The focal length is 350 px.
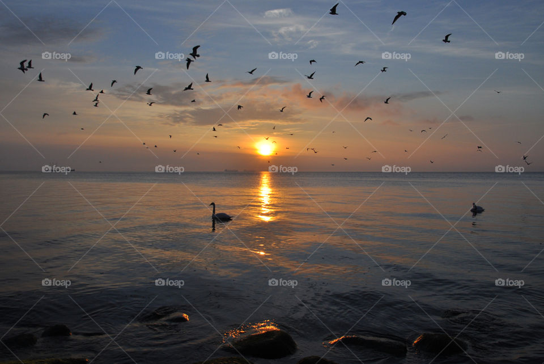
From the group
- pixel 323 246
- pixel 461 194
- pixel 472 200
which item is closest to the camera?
pixel 323 246

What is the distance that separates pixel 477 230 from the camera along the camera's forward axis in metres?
31.7

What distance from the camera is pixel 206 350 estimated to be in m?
10.8

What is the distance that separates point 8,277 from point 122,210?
26.9 metres

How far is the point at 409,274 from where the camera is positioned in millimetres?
18719

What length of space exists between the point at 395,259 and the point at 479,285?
17.1ft

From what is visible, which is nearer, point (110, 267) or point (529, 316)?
point (529, 316)

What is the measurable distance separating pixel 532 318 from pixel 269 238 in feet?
56.3

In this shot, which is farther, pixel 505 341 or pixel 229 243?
pixel 229 243

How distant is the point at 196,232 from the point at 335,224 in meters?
13.3

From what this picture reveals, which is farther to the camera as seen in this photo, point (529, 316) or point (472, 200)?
point (472, 200)

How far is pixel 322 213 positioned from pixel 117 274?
2898cm

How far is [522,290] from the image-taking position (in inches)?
651

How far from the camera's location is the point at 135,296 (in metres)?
15.1

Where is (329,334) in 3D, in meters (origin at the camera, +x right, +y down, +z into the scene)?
(1.99, 5.26, 12.20)

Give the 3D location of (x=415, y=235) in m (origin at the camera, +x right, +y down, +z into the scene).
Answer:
(11.92, 4.41, 29.41)

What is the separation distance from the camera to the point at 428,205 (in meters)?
52.9

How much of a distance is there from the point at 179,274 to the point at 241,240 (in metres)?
8.87

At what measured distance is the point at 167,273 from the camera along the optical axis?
60.8 feet

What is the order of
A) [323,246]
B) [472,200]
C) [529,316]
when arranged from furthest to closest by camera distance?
[472,200], [323,246], [529,316]

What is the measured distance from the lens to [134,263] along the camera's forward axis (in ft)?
66.1

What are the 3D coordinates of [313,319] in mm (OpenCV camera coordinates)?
(1566, 5167, 13273)

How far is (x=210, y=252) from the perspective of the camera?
2325 centimetres
